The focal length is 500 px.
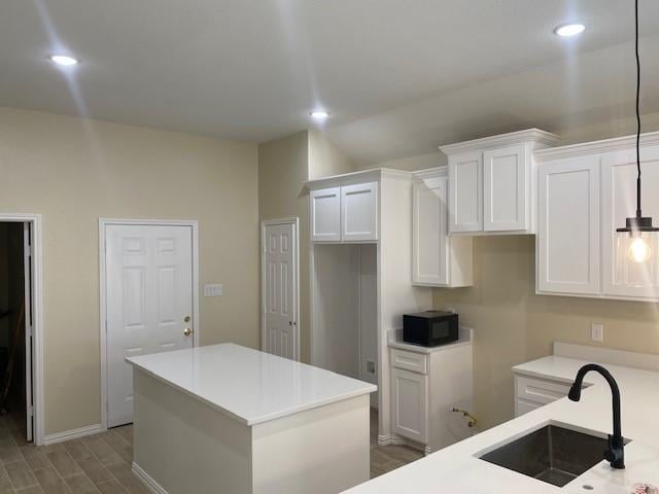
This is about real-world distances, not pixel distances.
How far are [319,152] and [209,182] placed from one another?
1.22m

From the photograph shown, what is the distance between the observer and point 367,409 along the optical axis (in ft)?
9.32

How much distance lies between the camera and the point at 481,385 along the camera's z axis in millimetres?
4246

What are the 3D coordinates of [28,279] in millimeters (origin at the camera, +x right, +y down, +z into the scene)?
(-2626, 283, 4395)

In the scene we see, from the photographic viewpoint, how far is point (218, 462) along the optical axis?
2641 mm

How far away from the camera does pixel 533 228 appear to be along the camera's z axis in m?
3.45

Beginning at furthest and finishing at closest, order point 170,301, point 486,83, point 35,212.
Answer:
point 170,301 > point 35,212 > point 486,83

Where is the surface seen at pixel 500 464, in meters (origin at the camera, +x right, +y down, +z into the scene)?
(0.69, 0.87, 2.02)

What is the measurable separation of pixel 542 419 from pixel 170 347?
3.75m

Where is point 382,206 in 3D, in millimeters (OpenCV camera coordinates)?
(440, -338, 4184)

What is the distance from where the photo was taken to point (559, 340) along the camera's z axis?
146 inches

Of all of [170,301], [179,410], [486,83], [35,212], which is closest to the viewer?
[179,410]

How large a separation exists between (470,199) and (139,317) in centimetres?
323

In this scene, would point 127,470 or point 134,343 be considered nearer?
point 127,470

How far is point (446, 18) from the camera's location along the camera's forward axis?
2625 mm

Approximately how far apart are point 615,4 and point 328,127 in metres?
2.77

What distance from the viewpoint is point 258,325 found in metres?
5.65

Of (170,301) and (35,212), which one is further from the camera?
(170,301)

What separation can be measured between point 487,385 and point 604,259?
158cm

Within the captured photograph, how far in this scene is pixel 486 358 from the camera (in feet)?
13.8

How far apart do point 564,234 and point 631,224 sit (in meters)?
1.43

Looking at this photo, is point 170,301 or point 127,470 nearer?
point 127,470

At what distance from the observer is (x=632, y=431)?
2154mm
